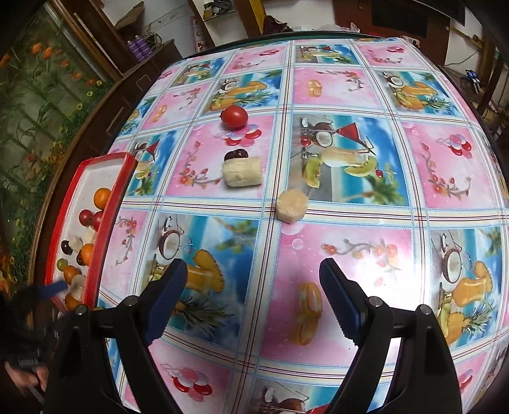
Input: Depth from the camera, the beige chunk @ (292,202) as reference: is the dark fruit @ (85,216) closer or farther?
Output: Farther.
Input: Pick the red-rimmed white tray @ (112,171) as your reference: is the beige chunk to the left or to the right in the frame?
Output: Right.
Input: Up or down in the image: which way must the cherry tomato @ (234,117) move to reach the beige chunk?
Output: Down.
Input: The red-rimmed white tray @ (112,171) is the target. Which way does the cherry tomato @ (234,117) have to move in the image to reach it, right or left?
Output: Left.
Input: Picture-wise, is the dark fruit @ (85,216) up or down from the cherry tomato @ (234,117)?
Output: Down.
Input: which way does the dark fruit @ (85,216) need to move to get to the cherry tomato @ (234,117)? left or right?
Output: Right.
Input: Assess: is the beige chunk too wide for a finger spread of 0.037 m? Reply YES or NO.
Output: NO.
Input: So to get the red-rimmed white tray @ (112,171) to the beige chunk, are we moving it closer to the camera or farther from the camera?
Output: Closer.
